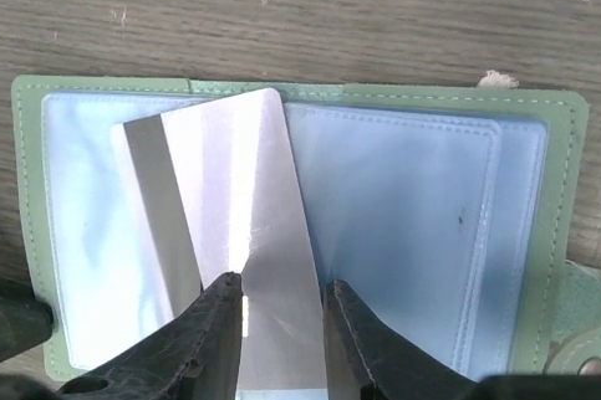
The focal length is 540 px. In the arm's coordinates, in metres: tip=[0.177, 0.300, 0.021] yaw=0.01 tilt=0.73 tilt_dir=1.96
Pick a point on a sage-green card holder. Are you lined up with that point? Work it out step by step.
Sage-green card holder: pixel (569, 180)
Spot straight below the gripper: (288, 285)
Error right in the image ~ 0.071 m
Error up in the image ~ 0.033 m
Image right, in the arm's axes = (cos(yaw), sin(yaw)) = (cos(0.01), sin(0.01)) = (1.000, 0.010)
Image up, in the arm's axes = (-sin(yaw), cos(yaw)) = (-0.010, 1.000)
Move = error right * image right + error up * image up = 0.071 * (1.000, 0.010) + 0.033 * (-0.010, 1.000) = (0.071, 0.034) m
Goal = tip + move = (0.177, 0.300) + (0.071, 0.034) = (0.248, 0.334) m
Length of the move = sqrt(0.071**2 + 0.034**2) = 0.079 m
Lined up (within 0.02 m)? 0.079 >= 0.02, so no
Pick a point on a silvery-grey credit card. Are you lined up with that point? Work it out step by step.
Silvery-grey credit card: pixel (240, 180)
Spot straight below the gripper: (288, 285)
Error right in the image ~ -0.014 m
Error up in the image ~ 0.030 m
Image right, in the arm's axes = (cos(yaw), sin(yaw)) = (cos(0.01), sin(0.01)) = (1.000, 0.010)
Image up, in the arm's axes = (-sin(yaw), cos(yaw)) = (-0.010, 1.000)
Move = error right * image right + error up * image up = -0.014 * (1.000, 0.010) + 0.030 * (-0.010, 1.000) = (-0.014, 0.030) m
Goal = tip + move = (0.177, 0.300) + (-0.014, 0.030) = (0.163, 0.330) m
Length of the move = sqrt((-0.014)**2 + 0.030**2) = 0.033 m
Lined up (within 0.02 m)? 0.033 >= 0.02, so no
